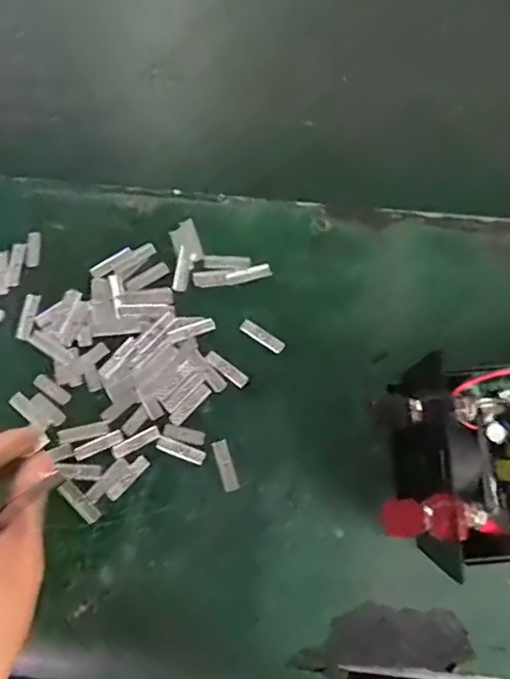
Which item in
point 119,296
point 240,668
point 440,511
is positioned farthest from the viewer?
point 119,296

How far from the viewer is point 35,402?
1.128 ft

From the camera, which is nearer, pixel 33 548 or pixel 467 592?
pixel 33 548

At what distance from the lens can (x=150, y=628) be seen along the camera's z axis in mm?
313

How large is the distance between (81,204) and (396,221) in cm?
21.9

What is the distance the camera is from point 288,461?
0.330m

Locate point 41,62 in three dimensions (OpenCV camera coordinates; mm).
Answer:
(-474, -615, 1217)

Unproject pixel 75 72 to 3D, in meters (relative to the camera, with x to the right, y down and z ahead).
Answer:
(-0.406, -0.604, 1.238)

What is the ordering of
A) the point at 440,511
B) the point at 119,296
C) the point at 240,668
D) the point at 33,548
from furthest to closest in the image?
the point at 119,296
the point at 240,668
the point at 33,548
the point at 440,511

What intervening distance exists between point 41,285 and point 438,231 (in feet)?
0.886

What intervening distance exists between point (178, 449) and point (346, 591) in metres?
0.128

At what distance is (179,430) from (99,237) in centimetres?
14.2

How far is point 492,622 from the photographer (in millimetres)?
308

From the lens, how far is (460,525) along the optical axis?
231 millimetres

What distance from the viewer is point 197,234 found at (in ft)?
1.215

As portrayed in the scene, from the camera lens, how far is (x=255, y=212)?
0.375 metres

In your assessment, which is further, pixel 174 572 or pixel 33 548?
pixel 174 572

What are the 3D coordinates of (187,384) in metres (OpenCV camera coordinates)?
(-0.042, 0.028, 0.344)

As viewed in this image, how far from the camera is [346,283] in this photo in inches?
14.05

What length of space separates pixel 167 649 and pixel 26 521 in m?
0.115

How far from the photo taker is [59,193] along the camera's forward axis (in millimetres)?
384

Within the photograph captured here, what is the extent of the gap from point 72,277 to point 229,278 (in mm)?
103

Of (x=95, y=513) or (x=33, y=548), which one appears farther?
(x=95, y=513)
